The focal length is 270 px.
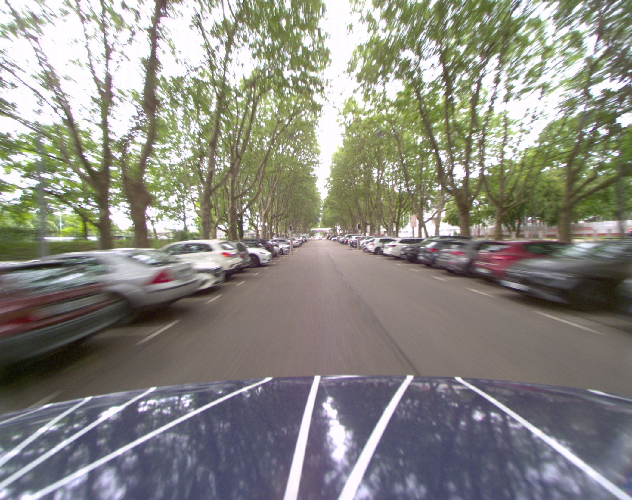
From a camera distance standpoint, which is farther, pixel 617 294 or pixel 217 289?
pixel 217 289

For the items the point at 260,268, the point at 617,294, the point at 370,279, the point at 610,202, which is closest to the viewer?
the point at 617,294

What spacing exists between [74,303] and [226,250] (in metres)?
7.81

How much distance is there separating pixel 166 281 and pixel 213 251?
4.88 metres

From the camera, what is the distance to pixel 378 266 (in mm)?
15182

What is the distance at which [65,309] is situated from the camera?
349cm

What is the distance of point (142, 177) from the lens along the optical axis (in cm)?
1195

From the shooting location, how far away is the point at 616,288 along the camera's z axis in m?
5.20

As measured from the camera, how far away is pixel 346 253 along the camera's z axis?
981 inches

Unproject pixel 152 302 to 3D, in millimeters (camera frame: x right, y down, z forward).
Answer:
(-3015, 964, 5137)

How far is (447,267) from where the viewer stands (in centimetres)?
1031

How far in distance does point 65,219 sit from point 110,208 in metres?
19.4

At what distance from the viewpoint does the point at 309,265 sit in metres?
15.9

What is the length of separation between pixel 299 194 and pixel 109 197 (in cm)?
4171

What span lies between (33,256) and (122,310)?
53.2ft

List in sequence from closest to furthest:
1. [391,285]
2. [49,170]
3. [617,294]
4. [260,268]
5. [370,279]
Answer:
[617,294], [391,285], [370,279], [260,268], [49,170]

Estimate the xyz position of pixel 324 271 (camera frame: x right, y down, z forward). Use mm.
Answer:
(421, 996, 13148)

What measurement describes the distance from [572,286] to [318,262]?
13.2 meters

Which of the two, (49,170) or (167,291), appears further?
(49,170)

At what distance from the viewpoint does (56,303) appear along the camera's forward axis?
364 centimetres

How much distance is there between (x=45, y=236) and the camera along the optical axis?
48.7 feet

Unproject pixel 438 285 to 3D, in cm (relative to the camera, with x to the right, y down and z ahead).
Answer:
(405, 118, 907)

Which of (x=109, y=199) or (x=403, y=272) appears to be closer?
(x=403, y=272)
